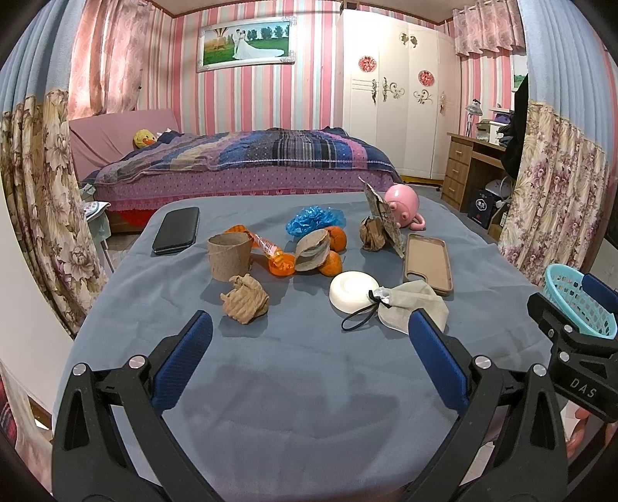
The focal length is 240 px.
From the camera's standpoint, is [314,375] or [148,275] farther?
[148,275]

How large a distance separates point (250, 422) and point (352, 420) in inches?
3.23

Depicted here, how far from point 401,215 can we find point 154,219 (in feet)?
1.739

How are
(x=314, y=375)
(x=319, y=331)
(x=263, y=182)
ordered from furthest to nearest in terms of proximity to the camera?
1. (x=263, y=182)
2. (x=319, y=331)
3. (x=314, y=375)

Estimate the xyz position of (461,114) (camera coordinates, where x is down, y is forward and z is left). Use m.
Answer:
(-1.683, 2.258, -1.966)

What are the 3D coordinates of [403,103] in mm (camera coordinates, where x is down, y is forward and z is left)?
(-1647, 2253, -1101)

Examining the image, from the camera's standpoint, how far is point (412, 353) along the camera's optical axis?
0.209 meters

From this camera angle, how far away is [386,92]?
2187 millimetres

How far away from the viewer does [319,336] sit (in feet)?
0.761

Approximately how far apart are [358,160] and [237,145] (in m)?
0.739

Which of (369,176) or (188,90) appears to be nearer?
(369,176)

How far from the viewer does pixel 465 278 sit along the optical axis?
12.21 inches

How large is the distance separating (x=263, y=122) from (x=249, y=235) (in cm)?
305.7

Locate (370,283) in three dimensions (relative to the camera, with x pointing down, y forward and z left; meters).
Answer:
(0.045, 0.279, -0.074)

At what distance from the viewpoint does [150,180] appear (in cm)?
119.4

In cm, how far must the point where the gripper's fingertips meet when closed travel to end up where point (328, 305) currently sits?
14.8

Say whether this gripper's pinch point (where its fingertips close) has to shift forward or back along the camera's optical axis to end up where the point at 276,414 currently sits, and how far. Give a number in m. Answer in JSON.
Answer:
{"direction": "forward", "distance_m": 0.027}

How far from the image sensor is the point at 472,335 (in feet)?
0.717

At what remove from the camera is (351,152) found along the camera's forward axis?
4.143ft

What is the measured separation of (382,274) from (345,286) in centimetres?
7.8

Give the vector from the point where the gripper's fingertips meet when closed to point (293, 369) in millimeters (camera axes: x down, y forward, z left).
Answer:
(78, 67, 14)

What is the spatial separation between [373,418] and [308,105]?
3287 millimetres

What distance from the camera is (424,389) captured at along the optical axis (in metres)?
0.171

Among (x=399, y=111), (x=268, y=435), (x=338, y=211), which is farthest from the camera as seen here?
(x=399, y=111)

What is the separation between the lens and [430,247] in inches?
14.93

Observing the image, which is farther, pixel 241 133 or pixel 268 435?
pixel 241 133

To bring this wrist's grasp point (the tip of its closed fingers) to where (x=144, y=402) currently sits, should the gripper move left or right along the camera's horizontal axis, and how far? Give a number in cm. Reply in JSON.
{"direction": "left", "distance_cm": 4.6}
